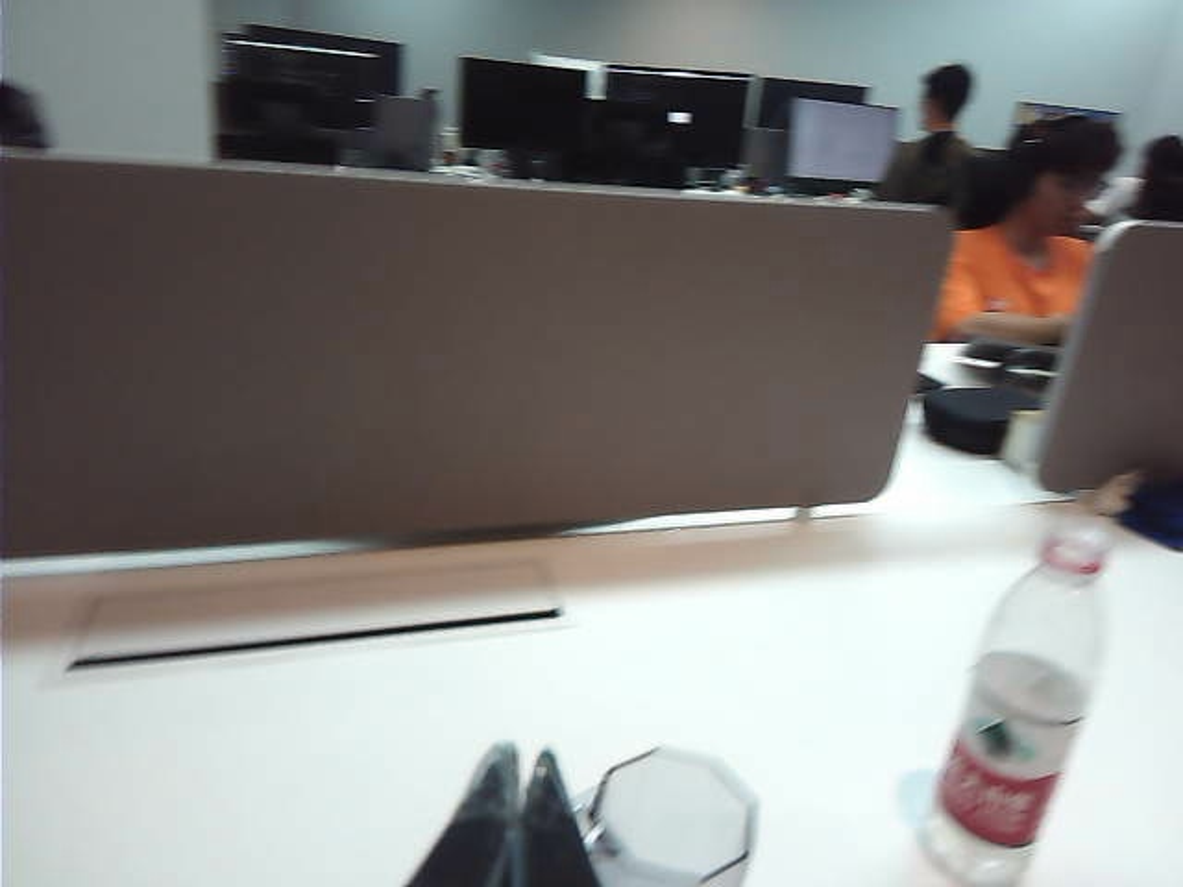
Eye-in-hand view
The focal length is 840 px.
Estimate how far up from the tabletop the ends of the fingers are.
The tips are 35.5 cm up.
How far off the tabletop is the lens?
It's 42.8 cm up.
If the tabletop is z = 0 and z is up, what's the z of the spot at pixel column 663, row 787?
Its height is 9.1 cm.
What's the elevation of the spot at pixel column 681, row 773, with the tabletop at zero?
Its height is 10.0 cm.
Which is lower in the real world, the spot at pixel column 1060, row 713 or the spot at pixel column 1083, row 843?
It's the spot at pixel column 1083, row 843.
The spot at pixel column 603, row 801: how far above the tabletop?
It's 10.1 cm up.
